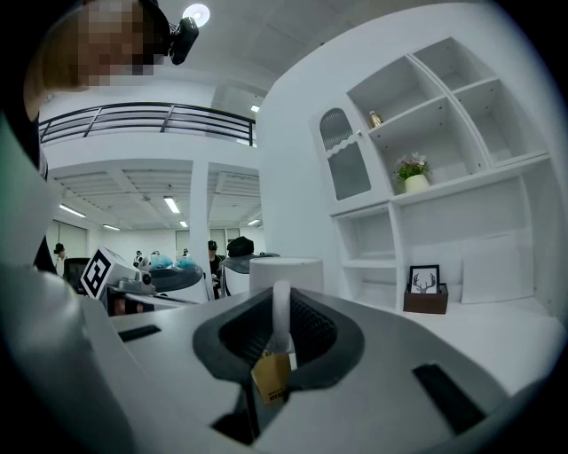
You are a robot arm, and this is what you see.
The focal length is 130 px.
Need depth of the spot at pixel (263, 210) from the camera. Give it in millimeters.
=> 1930
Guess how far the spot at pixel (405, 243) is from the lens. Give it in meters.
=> 0.556
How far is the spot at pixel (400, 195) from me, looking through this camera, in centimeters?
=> 40.6
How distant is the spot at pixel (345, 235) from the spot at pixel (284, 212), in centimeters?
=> 86.9
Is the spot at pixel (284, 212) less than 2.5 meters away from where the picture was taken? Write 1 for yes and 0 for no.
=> 1
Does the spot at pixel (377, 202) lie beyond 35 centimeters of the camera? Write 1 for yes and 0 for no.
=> 1
